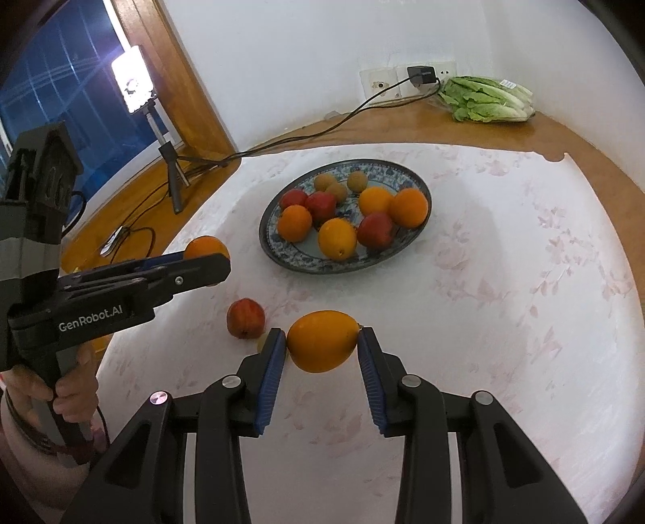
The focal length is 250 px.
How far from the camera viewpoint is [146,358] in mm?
213

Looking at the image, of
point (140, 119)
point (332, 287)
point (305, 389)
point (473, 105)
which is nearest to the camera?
point (305, 389)

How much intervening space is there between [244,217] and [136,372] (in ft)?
0.787

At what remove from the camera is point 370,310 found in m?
0.181

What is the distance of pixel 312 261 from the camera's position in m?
0.218

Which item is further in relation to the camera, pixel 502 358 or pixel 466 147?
pixel 466 147

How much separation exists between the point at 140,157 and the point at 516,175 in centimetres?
84.0

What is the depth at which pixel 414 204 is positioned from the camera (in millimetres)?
183

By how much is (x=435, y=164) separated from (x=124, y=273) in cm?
34.3

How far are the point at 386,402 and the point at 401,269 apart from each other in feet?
0.455

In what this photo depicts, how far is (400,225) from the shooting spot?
19.6 cm

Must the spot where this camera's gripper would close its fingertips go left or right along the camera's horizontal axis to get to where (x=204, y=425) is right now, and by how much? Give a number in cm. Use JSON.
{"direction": "left", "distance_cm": 3.4}

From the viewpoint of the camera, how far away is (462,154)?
265 millimetres

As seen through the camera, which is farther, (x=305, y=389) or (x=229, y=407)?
(x=305, y=389)

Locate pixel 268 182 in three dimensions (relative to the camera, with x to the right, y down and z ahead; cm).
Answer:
(-8.1, -13.2, 35.2)

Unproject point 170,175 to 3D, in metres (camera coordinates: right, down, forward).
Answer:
(-0.315, -0.197, 0.420)

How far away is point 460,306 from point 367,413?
0.325 ft

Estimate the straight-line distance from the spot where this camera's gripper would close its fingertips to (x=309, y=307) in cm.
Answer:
7.1

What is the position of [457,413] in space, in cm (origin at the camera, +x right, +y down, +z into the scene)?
(4.3, 4.6, 6.2)

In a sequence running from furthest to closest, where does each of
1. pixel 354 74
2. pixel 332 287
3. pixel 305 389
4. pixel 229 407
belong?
pixel 354 74, pixel 332 287, pixel 305 389, pixel 229 407

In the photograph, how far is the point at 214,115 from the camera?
0.433 meters

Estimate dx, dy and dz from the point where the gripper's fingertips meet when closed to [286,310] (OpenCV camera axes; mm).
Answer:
(-31, -4, 74)

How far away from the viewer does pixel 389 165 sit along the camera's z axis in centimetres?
26.1

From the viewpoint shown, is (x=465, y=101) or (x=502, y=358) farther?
(x=465, y=101)

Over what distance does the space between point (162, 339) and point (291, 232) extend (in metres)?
0.183

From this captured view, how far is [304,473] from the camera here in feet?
0.395

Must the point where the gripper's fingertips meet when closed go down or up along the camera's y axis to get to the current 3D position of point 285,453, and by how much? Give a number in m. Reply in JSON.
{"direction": "down", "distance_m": 0.086}
